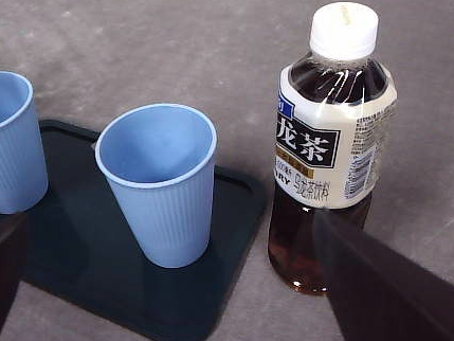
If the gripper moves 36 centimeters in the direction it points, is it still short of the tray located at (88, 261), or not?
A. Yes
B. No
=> B
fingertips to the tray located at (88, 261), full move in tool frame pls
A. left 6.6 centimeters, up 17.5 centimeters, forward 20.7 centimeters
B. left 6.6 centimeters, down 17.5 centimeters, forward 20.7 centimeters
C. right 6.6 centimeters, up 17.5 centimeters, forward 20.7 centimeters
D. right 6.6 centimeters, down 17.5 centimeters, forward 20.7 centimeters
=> B
